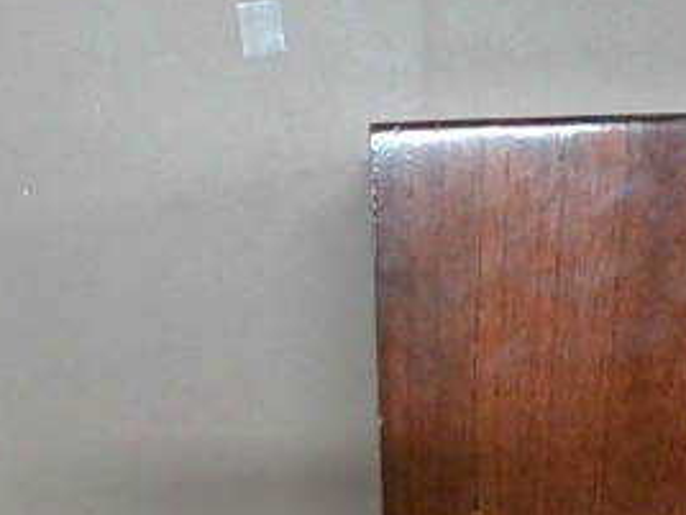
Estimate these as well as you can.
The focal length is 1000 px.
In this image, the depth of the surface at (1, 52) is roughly 23.0 in.
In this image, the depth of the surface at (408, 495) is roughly 14.9 in.
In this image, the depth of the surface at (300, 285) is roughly 23.1 in.
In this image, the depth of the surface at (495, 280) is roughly 14.8 in.
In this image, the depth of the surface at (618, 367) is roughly 14.8 in.
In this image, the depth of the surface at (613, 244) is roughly 14.8 in.
